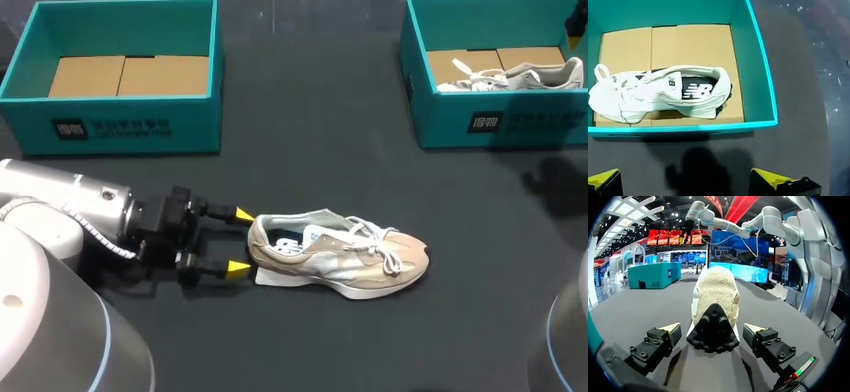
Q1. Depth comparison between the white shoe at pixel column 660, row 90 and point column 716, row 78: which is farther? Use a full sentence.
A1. Of the white shoe at pixel column 660, row 90 and point column 716, row 78, the more remote from the camera is point column 716, row 78.

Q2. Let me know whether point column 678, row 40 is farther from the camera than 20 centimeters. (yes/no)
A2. Yes.

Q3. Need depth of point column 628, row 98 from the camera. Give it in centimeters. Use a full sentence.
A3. Along the camera's viewing axis, point column 628, row 98 is 28.6 centimeters out.

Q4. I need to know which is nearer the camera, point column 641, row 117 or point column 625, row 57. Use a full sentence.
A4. Between point column 641, row 117 and point column 625, row 57, the lens is nearest to point column 641, row 117.

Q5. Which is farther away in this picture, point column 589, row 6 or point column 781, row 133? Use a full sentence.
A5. From the camera's viewpoint, the farther of point column 589, row 6 and point column 781, row 133 is point column 781, row 133.

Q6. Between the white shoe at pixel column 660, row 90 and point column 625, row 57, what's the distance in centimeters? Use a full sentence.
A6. The estimated distance from point column 625, row 57 to the white shoe at pixel column 660, row 90 is 19.5 centimeters.

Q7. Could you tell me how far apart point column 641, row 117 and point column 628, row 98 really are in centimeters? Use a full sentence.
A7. distance from point column 641, row 117 to point column 628, row 98 is roughly 6.5 centimeters

